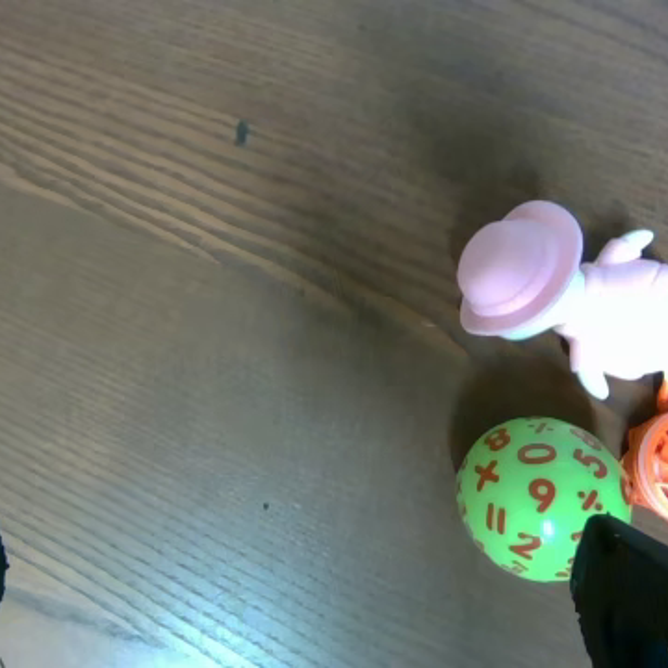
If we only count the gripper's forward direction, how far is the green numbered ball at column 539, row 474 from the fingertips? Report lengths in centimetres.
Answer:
approx. 10.9cm
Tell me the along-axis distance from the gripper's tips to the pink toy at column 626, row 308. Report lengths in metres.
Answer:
approx. 0.166m
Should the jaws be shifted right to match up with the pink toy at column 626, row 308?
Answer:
yes
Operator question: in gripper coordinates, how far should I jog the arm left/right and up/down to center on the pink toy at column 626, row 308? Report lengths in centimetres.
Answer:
right 15.1cm and down 3.1cm
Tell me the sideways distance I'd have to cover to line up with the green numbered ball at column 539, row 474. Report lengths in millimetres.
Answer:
right 100mm
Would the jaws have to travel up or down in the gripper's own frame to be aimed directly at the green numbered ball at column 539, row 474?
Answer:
down
